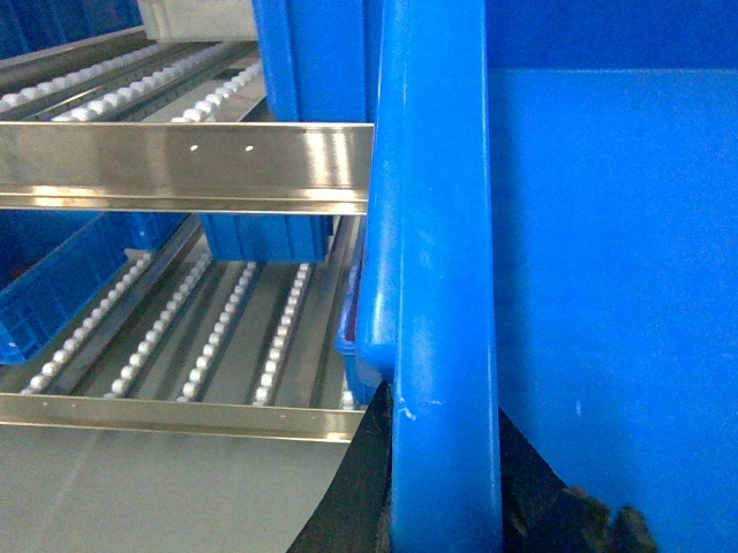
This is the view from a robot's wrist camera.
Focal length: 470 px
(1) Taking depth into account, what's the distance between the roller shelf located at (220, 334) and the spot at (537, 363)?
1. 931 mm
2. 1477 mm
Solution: 1
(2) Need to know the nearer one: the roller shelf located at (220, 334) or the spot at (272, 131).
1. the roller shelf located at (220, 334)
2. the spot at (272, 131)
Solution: 2
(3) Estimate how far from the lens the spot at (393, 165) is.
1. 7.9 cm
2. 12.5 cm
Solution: 1
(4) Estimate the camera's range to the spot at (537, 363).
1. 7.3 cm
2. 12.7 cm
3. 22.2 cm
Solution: 3
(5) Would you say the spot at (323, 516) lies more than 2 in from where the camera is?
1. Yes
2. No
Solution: 1
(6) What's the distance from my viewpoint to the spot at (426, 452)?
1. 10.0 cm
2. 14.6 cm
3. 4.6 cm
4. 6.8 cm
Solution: 4
